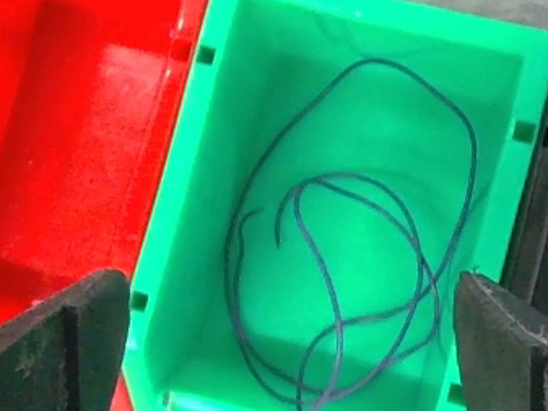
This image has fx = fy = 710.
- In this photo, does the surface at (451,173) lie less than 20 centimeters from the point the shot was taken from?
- no
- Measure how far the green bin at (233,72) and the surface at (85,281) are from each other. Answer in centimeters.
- Around 14.6 centimeters.
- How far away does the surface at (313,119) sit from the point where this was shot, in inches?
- 12.5 inches from the camera.
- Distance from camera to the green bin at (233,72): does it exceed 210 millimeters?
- yes
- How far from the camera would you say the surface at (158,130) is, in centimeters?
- It's roughly 25.2 centimeters from the lens.
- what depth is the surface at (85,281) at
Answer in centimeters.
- About 13.6 centimeters from the camera.
